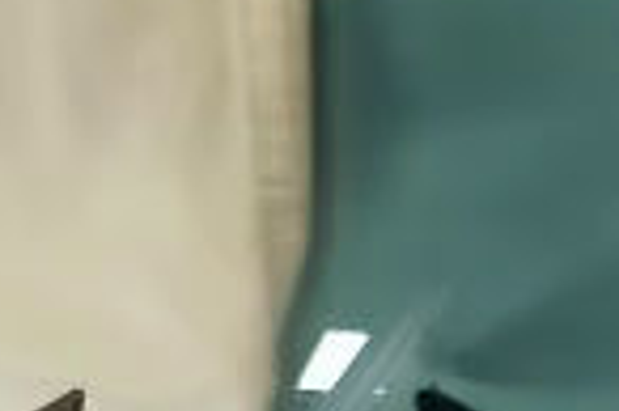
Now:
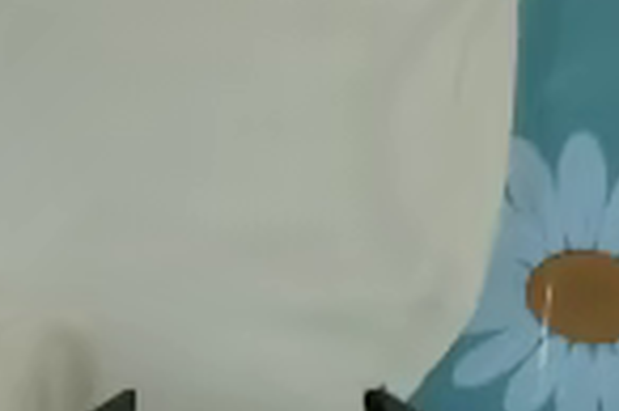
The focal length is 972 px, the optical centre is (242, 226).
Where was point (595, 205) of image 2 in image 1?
out of view
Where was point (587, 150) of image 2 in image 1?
out of view
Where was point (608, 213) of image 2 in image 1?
out of view
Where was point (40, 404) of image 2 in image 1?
out of view
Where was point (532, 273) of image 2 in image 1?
out of view
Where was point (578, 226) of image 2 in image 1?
out of view
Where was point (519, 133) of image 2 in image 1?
out of view
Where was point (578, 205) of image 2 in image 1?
out of view
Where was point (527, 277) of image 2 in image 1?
out of view
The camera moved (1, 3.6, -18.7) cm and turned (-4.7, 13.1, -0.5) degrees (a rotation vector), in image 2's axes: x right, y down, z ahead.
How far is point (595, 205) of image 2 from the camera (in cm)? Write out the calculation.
Same point in image 1: out of view, so can't triangulate
Depth by eye ≈ 31.5 cm
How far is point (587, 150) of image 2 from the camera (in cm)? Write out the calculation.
Same point in image 1: out of view, so can't triangulate
Depth by eye ≈ 30.8 cm
